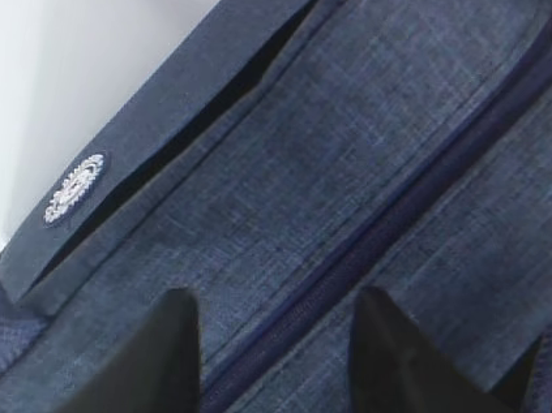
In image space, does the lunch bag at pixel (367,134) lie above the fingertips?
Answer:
Yes.
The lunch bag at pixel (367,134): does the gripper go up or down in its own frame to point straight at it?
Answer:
It's up in the gripper's frame.
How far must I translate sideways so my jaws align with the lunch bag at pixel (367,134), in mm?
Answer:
Maybe 23 millimetres right.
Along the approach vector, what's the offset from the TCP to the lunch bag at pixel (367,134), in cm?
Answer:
I'd say 5.2 centimetres.
